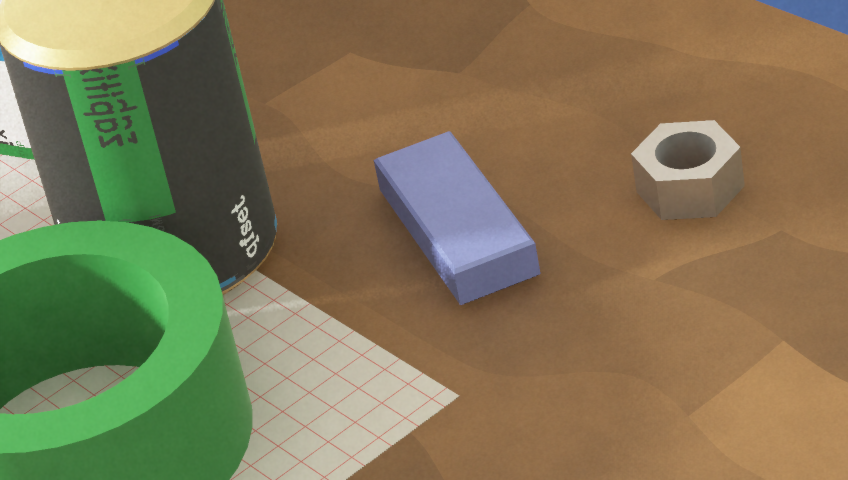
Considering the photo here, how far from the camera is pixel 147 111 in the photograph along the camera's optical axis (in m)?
0.912

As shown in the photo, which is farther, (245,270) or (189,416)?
(245,270)

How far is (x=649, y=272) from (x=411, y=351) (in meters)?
0.084

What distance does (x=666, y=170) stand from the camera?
957 mm

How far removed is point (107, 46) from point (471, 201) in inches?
5.54

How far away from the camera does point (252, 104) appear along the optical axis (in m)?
1.056

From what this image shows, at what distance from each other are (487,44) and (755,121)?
0.381 feet

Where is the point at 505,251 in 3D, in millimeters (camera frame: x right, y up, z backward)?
(27, -4, -940)

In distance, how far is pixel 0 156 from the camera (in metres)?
1.055

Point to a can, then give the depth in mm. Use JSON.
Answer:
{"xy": [143, 121], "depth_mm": 914}

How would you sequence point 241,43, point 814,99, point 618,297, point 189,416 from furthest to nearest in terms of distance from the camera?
1. point 241,43
2. point 814,99
3. point 618,297
4. point 189,416

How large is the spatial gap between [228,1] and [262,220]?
16.9 cm

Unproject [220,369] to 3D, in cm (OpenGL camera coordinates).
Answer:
(-6.3, -4.0, -88.2)

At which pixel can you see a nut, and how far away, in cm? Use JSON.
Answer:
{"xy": [688, 170], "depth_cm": 95.5}

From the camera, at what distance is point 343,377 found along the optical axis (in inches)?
36.47

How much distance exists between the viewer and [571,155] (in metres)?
1.000

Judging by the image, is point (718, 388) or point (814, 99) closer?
point (718, 388)

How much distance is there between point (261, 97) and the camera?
1058 mm

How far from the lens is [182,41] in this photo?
0.906 metres
